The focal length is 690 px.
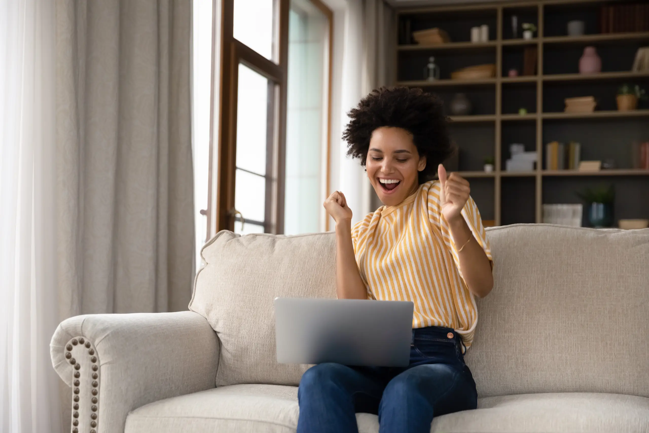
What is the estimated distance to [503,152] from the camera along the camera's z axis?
5.19 metres

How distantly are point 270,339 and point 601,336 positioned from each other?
0.87m

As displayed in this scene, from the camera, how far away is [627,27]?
4832mm

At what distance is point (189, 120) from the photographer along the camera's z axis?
297 cm

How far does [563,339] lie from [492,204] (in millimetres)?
3554

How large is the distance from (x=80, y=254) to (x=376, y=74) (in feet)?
9.42

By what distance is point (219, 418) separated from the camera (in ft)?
5.09

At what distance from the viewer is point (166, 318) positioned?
1846 millimetres

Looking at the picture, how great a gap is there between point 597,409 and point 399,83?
4.14 meters

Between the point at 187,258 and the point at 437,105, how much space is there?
4.72 feet

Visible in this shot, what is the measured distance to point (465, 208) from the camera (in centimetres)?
166

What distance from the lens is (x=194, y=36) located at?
10.4 ft

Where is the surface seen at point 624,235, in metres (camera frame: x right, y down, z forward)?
(0.81, 0.05, 1.87)

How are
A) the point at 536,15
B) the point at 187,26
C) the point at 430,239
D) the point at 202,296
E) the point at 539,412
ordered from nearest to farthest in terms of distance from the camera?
the point at 539,412 < the point at 430,239 < the point at 202,296 < the point at 187,26 < the point at 536,15

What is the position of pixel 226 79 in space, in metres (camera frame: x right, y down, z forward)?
(-0.50, -0.69, 3.51)

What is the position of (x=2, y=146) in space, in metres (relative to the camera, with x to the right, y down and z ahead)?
(-1.03, -0.22, 2.21)

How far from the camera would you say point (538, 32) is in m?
4.97

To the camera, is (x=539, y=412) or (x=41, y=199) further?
(x=41, y=199)

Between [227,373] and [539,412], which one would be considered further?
[227,373]

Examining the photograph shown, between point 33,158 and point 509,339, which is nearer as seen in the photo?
point 509,339

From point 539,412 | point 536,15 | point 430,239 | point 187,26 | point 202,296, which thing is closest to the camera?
point 539,412

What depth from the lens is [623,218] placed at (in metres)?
4.94

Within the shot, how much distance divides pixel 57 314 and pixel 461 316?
139 cm
